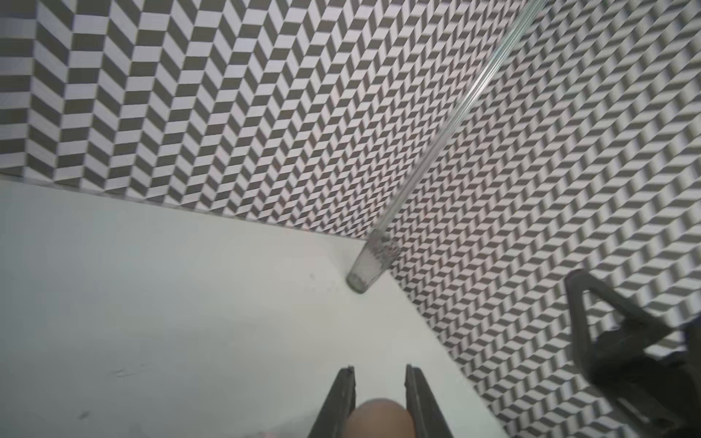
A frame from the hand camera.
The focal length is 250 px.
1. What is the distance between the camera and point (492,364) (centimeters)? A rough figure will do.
roughly 63 centimeters
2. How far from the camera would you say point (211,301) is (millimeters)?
roughly 371 millimeters
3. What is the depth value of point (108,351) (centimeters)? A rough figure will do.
roughly 26 centimeters
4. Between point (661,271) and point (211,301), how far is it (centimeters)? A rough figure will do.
roughly 80 centimeters
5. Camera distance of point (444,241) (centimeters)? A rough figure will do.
roughly 73 centimeters
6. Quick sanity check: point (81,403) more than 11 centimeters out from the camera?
yes
